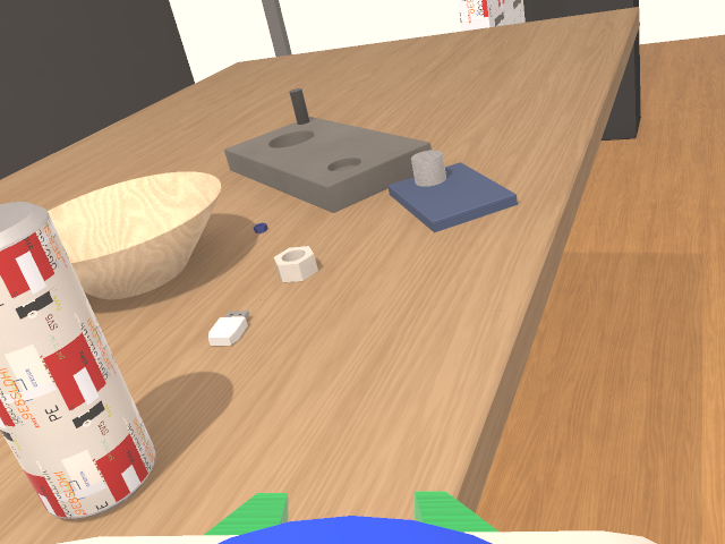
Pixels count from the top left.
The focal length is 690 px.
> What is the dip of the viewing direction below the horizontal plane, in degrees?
27
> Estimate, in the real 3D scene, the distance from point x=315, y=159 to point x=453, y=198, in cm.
16.0
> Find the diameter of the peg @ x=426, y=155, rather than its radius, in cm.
2.5
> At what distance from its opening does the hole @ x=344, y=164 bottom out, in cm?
0.7
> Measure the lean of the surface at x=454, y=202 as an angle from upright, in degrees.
90
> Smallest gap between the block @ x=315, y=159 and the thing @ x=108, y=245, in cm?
7.8
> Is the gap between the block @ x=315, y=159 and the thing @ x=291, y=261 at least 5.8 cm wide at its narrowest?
yes
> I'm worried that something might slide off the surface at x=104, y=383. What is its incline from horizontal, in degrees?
90
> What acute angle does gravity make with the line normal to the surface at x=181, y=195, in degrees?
51
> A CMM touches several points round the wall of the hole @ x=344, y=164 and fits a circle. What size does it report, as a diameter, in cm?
3.0
